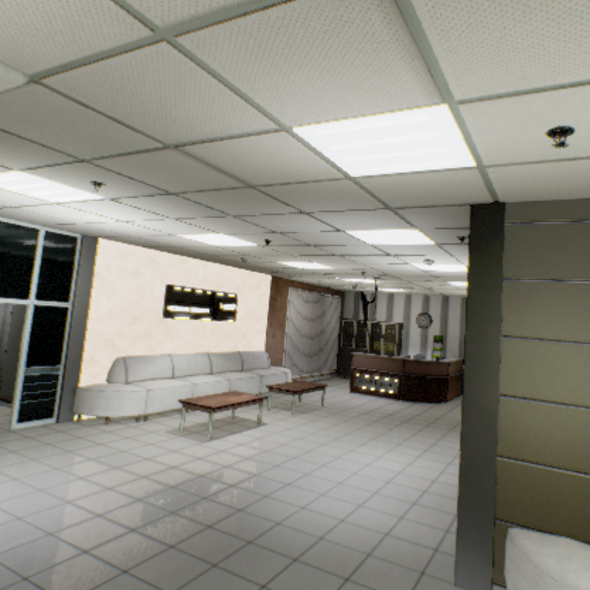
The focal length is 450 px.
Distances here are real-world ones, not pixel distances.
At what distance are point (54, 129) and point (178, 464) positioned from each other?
4.75 metres

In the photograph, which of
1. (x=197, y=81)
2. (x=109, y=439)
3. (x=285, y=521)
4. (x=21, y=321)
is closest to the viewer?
(x=197, y=81)

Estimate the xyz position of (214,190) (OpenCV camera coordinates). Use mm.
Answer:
(-785, -1037, 4411)

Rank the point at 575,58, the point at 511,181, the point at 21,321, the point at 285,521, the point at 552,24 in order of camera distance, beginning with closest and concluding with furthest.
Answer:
the point at 552,24 → the point at 575,58 → the point at 511,181 → the point at 285,521 → the point at 21,321

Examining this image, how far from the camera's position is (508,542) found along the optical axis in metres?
3.61

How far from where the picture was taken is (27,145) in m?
3.54

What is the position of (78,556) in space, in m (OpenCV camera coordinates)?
(-1.80, 2.17, 4.00)

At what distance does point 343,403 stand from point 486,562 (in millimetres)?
8086

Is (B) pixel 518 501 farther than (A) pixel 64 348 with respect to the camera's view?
No

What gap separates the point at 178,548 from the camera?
13.9ft

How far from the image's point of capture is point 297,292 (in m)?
14.5

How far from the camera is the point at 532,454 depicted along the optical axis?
3.71 m

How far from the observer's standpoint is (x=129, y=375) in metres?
8.93

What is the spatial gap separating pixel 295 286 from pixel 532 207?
11.0 m

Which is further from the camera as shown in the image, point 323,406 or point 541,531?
point 323,406

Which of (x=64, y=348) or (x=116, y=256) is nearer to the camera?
(x=64, y=348)

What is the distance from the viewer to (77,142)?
11.0ft

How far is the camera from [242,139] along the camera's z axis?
3.01m

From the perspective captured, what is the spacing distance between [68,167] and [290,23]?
3.06 metres

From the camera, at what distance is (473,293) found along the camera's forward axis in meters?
4.00

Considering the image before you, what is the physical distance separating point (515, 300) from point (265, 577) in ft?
10.2

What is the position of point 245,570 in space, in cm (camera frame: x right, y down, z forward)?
(-41, 229, 394)

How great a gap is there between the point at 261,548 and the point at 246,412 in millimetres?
5739
